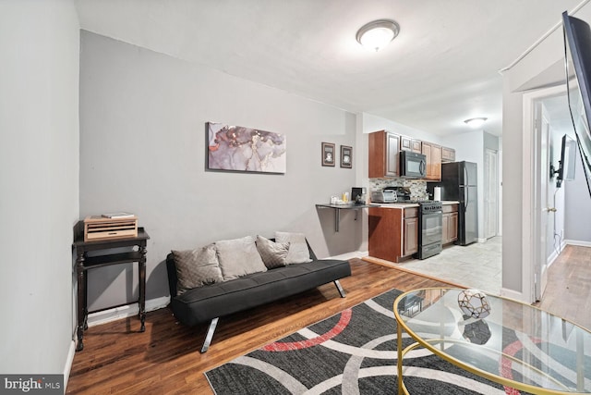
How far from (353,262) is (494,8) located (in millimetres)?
3315

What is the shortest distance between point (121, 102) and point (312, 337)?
264cm

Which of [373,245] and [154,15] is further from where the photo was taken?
[373,245]

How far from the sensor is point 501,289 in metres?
2.70

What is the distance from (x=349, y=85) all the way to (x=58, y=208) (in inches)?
123

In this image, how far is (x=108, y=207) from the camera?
2168 millimetres

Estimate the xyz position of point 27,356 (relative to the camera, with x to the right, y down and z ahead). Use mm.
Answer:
(-992, 587, 901)

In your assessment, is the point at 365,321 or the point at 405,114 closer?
the point at 365,321

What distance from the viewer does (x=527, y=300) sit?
2.51m

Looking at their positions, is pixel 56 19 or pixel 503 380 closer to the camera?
pixel 503 380

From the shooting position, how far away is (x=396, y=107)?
13.3 ft

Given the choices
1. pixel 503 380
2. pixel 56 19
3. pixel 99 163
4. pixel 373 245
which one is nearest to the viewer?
pixel 503 380

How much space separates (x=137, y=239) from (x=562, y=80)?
3.96m

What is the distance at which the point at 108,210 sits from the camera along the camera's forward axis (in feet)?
7.11

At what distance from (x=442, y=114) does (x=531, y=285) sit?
10.0 ft

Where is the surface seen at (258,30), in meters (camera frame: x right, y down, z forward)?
(-0.32, -1.44, 2.10)

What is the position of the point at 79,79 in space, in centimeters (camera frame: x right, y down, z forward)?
(-182, -100, 205)

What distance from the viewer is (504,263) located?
270 centimetres

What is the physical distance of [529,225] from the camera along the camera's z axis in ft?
8.15

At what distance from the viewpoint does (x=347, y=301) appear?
258 centimetres

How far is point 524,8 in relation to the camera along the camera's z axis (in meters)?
1.84

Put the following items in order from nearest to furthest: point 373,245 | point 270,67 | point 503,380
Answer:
point 503,380 < point 270,67 < point 373,245

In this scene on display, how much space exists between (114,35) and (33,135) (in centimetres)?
173
